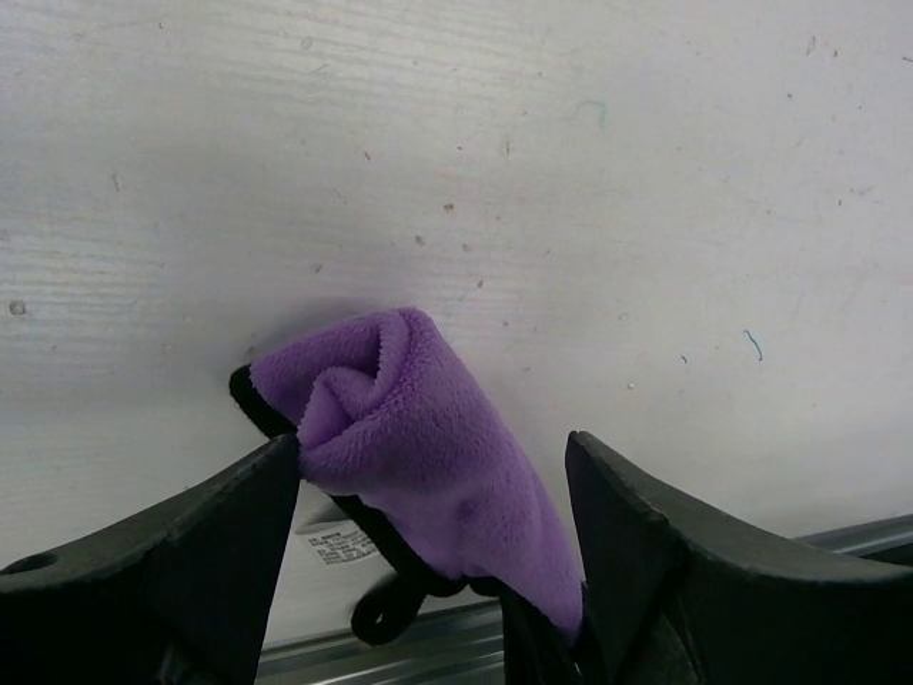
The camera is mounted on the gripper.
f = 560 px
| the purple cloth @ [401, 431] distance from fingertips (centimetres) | 1.2 |
